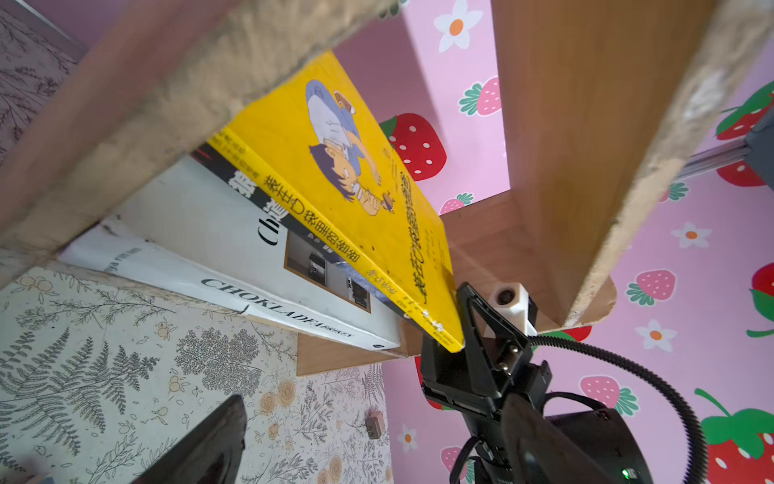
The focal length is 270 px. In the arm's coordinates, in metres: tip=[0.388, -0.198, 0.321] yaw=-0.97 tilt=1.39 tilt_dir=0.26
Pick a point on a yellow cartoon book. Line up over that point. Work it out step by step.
Yellow cartoon book: at (335, 188)
Where the gripper would land: (10, 468)
Gap right in the image ~ -0.030 m (measured parallel to the ground, though from here the point appears right of the landing spot)
Gap up in the image ~ 0.087 m
Image right, in the arm's axes = (cos(yaw), sin(yaw)) = (cos(-0.97), sin(-0.97)) = (0.565, -0.825)
Image up, in the arm's axes = (-sin(yaw), cos(yaw)) = (0.825, 0.565)
Move = gap right * image right + gap up * image up = -0.030 * (0.565, -0.825) + 0.087 * (0.825, 0.565) = (0.055, 0.074) m
Goal = tip + move = (0.388, -0.198) + (0.055, 0.074) = (0.443, -0.124) m
Distance to move = sqrt(0.055**2 + 0.074**2) = 0.092 m
Already lined up (within 0.02 m)? 0.092 >= 0.02, so no
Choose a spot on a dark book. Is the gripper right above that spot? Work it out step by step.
Dark book: at (234, 176)
Where the gripper would land: (10, 468)
Gap right in the image ~ -0.066 m (measured parallel to the ground, though from here the point appears right of the landing spot)
Gap up in the image ~ 0.061 m
Image right, in the arm's axes = (cos(yaw), sin(yaw)) = (cos(-0.97), sin(-0.97)) = (0.565, -0.825)
Image up, in the arm's axes = (-sin(yaw), cos(yaw)) = (0.825, 0.565)
Move = gap right * image right + gap up * image up = -0.066 * (0.565, -0.825) + 0.061 * (0.825, 0.565) = (0.013, 0.089) m
Goal = tip + move = (0.388, -0.198) + (0.013, 0.089) = (0.401, -0.109) m
Distance to move = sqrt(0.013**2 + 0.089**2) = 0.090 m
Lined up (within 0.02 m)? 0.090 >= 0.02, so no
